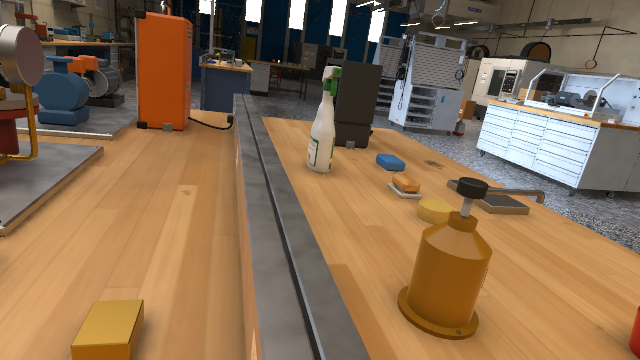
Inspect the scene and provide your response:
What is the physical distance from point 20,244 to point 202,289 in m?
0.255

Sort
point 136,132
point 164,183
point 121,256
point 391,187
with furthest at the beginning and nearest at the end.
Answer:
point 136,132, point 391,187, point 164,183, point 121,256

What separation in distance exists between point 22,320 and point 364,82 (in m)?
1.068

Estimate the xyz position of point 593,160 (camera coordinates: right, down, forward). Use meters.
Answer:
(3.298, -0.235, 4.334)

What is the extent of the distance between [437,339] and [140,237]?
424mm

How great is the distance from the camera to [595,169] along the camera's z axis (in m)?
4.391

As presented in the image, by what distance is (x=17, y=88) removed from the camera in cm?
70.8

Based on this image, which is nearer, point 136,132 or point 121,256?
point 121,256

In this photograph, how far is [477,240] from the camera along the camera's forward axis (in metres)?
0.404

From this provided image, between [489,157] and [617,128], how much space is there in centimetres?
204.5

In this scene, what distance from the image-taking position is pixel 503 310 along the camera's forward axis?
0.479 metres

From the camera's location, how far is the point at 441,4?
15.470 metres

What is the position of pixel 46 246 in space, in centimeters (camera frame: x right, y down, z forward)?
(-35.9, 8.7, 47.2)

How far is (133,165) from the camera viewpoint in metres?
0.804

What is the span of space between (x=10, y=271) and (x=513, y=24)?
1723.0 centimetres

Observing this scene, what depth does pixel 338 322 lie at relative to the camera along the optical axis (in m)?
0.280

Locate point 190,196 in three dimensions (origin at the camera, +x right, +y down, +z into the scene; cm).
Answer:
(-24.8, 3.2, 68.7)

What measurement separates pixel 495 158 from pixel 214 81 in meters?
4.758

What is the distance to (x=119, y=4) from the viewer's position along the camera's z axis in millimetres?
9992

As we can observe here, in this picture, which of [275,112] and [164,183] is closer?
[164,183]

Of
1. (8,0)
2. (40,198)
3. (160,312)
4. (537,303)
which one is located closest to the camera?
(160,312)

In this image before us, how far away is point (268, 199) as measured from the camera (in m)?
0.493
